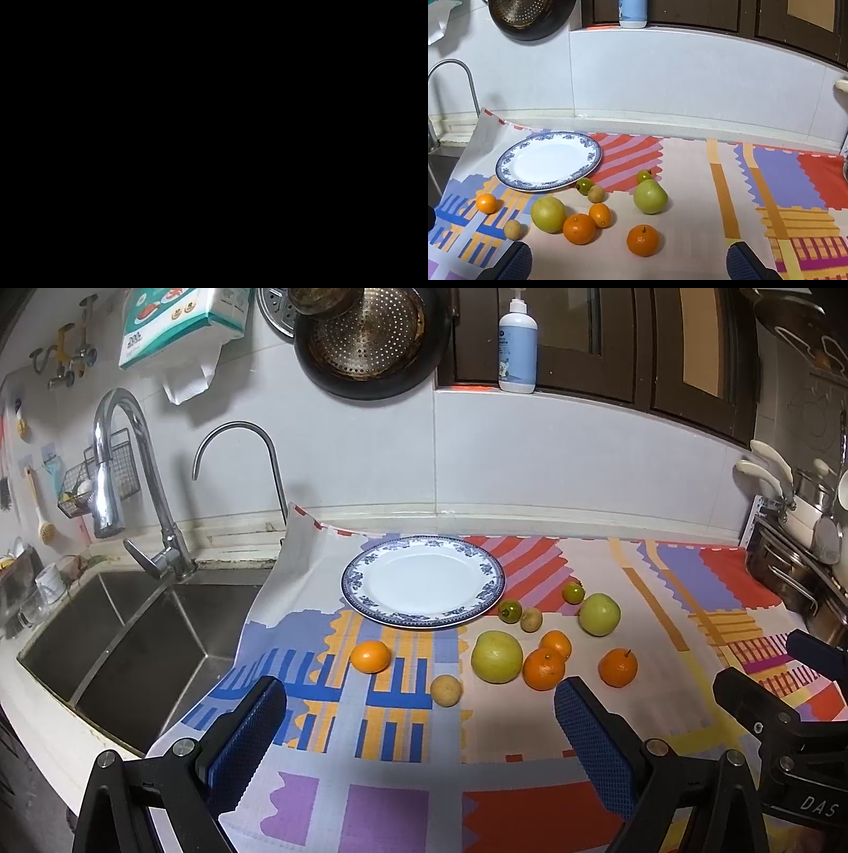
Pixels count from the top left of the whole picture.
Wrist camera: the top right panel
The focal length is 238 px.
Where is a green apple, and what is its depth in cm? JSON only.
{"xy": [649, 196], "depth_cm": 32.6}
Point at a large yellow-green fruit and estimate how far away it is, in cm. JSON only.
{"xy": [548, 214], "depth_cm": 29.4}
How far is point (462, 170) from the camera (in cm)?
44.8
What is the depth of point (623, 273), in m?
0.264
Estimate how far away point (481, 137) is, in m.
0.483
